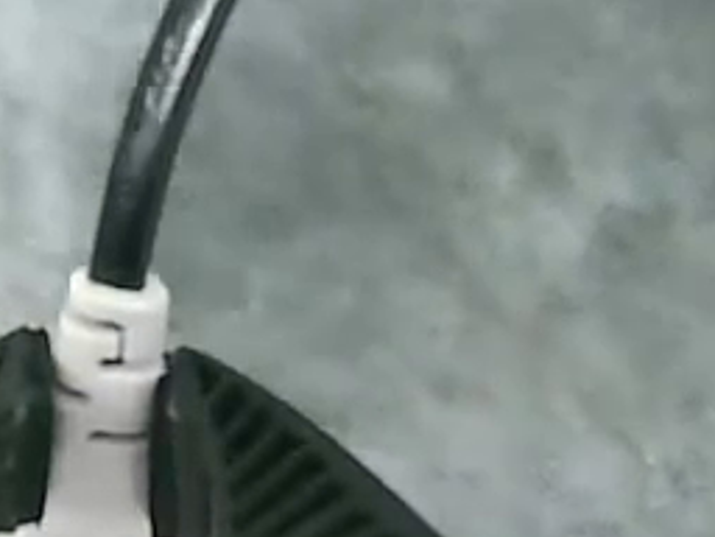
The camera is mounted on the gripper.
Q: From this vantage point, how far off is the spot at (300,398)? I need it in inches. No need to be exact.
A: 6 inches.
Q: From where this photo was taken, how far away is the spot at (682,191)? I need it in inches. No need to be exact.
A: 6 inches.
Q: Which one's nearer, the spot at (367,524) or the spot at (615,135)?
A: The spot at (367,524).
